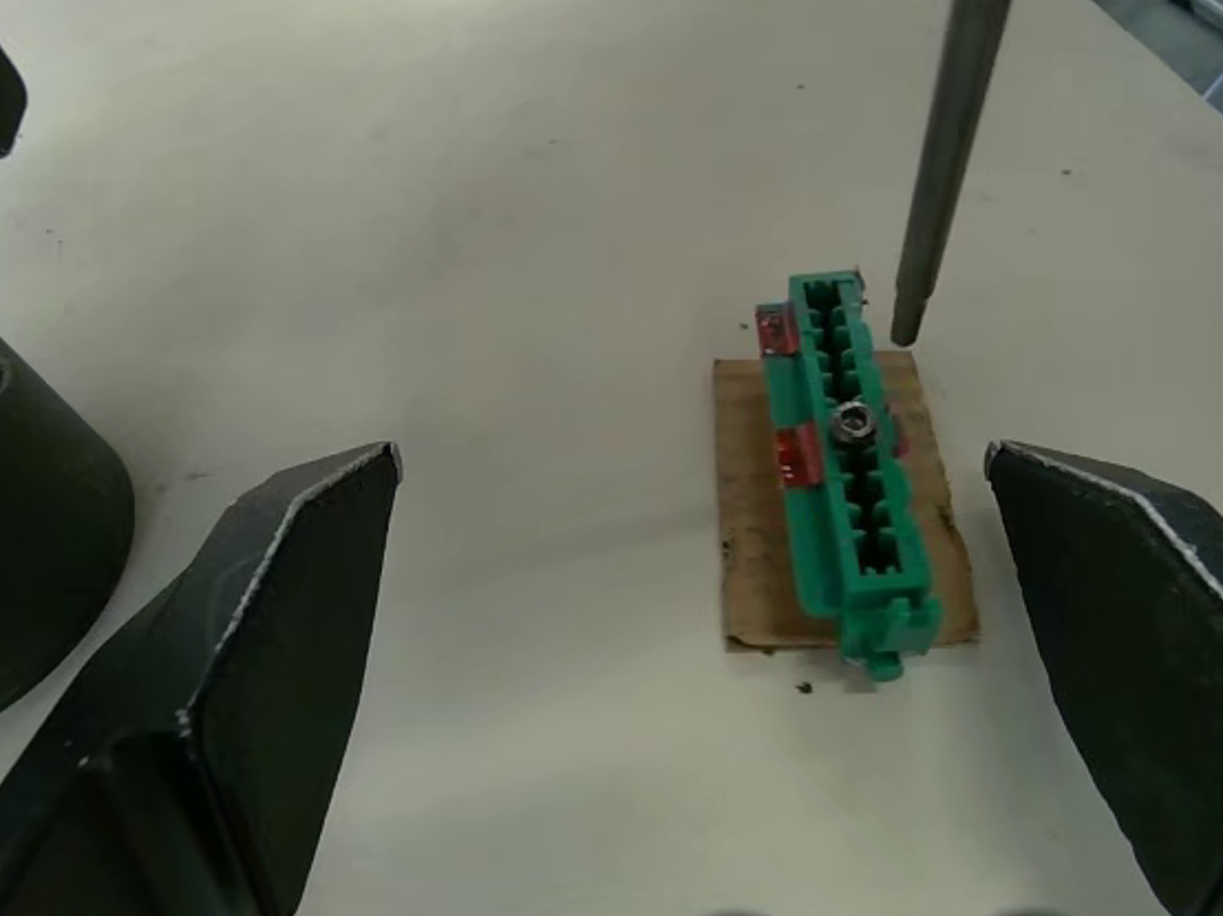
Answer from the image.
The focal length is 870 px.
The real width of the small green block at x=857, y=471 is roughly 1.3cm.
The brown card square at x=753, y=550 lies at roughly 9.8cm from the camera.
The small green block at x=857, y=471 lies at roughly 9.2cm from the camera.
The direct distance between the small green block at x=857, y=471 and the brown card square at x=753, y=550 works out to 1.5cm.
